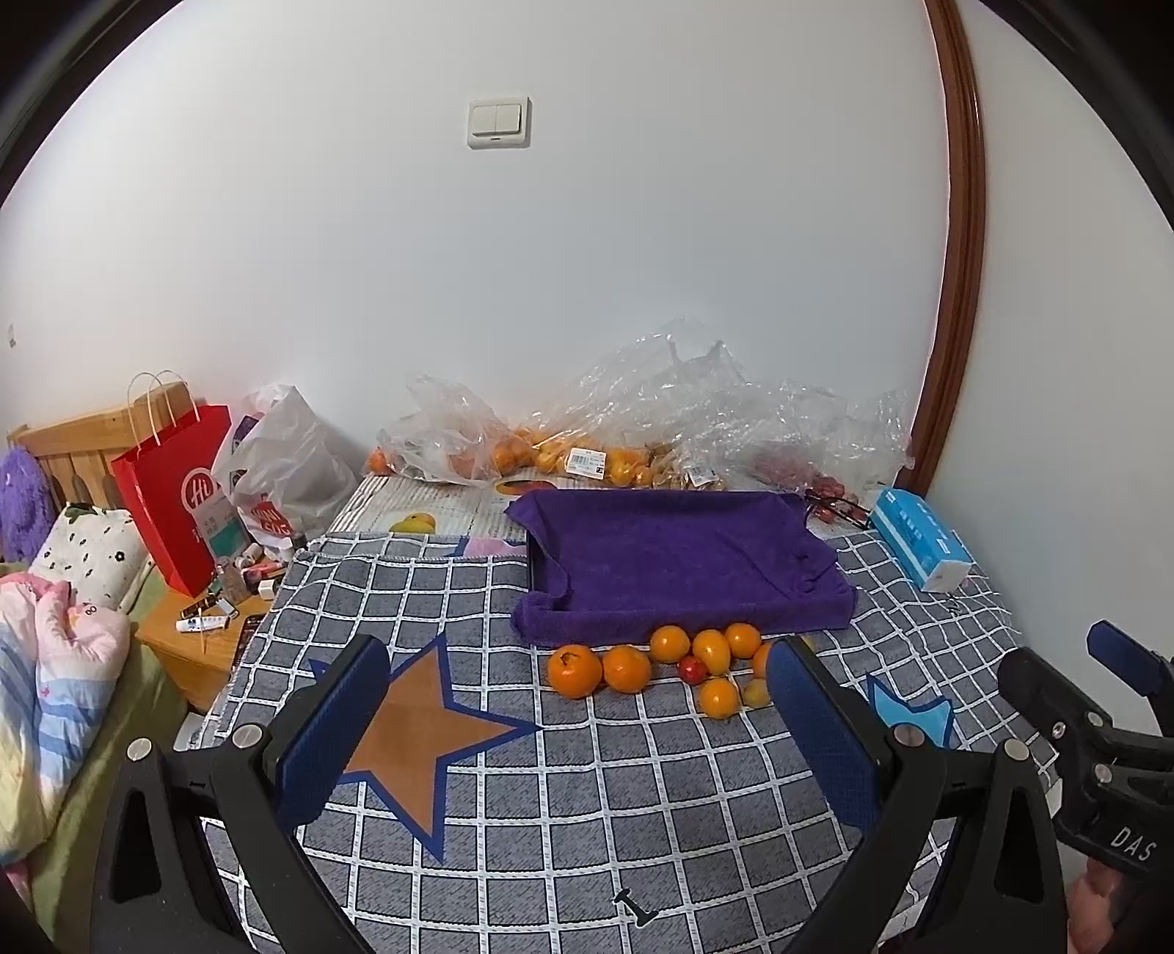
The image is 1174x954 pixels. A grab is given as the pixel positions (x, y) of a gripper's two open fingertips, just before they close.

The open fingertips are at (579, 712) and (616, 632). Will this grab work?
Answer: No

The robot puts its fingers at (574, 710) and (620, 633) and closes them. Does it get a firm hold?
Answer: No

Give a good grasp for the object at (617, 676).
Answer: [[544, 669], [653, 668]]

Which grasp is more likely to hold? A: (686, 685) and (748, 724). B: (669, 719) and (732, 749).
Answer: A

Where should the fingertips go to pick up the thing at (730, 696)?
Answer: [[688, 688], [748, 716]]

